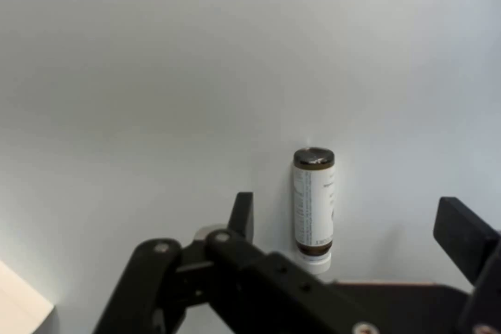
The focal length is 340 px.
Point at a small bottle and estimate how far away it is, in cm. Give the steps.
Location: (314, 195)
Edge pixels: (294, 211), (333, 210)
Apparent size = √((333 − 294)² + (211 − 210)²) = 39 px
Physical size ≈ 2.3 cm
Distance from the camera = focal length × physical size / apparent size = 340 × 2.3 / 39 = 20.1 cm
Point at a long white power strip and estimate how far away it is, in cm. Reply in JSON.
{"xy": [17, 309], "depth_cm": 23.7}
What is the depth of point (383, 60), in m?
0.18
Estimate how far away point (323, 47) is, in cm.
18.3
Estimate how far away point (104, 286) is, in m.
0.25
